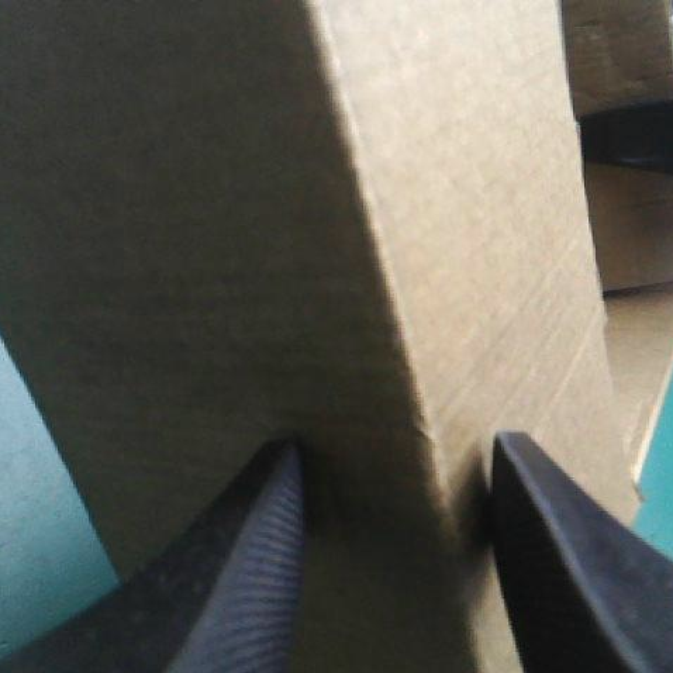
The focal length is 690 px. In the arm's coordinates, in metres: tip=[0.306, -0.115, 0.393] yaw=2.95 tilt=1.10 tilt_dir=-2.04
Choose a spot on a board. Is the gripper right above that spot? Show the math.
Board: pixel (392, 456)
Going straight down, the gripper lands at: (397, 486)
Offset right in the picture ~ -0.007 m
Offset up in the picture ~ 0.000 m
Picture right, in the arm's axes = (cos(yaw), sin(yaw)) = (cos(2.95), sin(2.95)) = (-0.982, 0.190)
Picture up, in the arm's axes = (-sin(yaw), cos(yaw)) = (-0.190, -0.982)
Move = offset right * picture right + offset up * picture up = -0.007 * (-0.982, 0.190) + 0.000 * (-0.190, -0.982) = (0.007, -0.001) m
New position = tip + move = (0.306, -0.115) + (0.007, -0.001) = (0.313, -0.116) m
Length of the move = sqrt(0.007**2 + (-0.001)**2) = 0.007 m
Lined up (within 0.02 m)? 0.007 < 0.02, so yes
